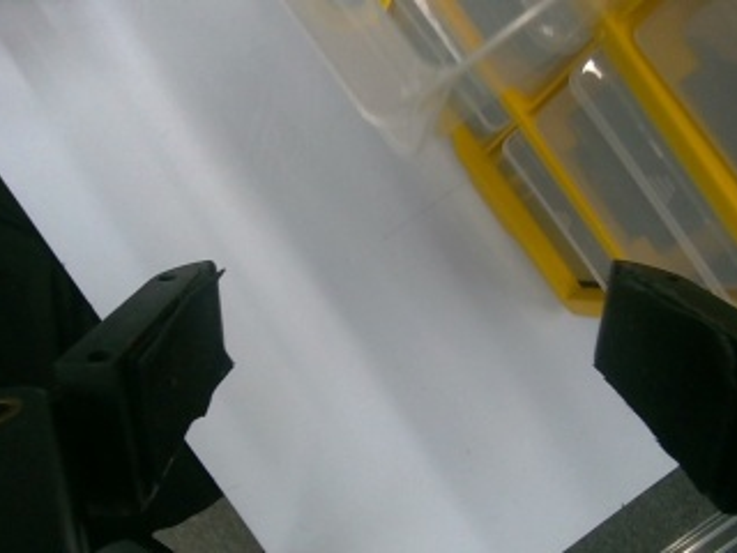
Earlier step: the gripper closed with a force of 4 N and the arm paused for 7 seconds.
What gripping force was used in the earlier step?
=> 4 N
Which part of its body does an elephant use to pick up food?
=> Its trunk
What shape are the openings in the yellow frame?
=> They are rectangular.
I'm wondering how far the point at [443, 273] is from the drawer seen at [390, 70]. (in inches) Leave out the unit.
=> 6.4
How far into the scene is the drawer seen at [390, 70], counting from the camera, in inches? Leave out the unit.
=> 15.2
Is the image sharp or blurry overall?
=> Blurry
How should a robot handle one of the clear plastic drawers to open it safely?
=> Grip its front edge gently and pull it straight out slowly so it doesn't crack or tip.
